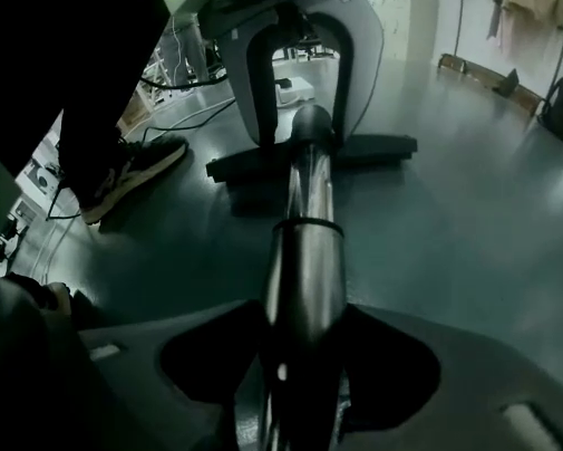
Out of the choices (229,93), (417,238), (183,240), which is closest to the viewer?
(417,238)

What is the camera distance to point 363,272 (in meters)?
0.134

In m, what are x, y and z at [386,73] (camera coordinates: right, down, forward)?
(0.469, -0.712, 0.519)

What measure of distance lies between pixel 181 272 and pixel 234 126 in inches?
13.91

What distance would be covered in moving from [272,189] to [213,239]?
96 mm

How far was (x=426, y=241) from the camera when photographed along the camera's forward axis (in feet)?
0.427

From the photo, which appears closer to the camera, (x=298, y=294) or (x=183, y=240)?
(x=298, y=294)

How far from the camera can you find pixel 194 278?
0.566 ft

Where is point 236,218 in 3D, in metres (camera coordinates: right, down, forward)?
(-0.054, -0.009, 0.203)

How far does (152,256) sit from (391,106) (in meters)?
0.549

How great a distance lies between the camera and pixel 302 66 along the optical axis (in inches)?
31.06

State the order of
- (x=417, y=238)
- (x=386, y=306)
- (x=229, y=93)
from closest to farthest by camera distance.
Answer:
(x=386, y=306) → (x=417, y=238) → (x=229, y=93)

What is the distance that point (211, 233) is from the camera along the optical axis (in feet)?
0.657

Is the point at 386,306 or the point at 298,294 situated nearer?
the point at 298,294

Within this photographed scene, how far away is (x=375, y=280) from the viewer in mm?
128

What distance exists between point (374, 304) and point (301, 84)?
0.550 metres

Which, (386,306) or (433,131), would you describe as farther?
(433,131)

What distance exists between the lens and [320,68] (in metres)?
0.673

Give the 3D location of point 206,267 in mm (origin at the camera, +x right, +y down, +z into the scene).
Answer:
(-82, 45, 176)

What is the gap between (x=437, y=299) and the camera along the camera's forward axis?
0.334 feet

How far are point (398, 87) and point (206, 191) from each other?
0.655 metres

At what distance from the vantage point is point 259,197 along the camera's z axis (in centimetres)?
21.4

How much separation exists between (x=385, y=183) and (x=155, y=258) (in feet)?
1.023
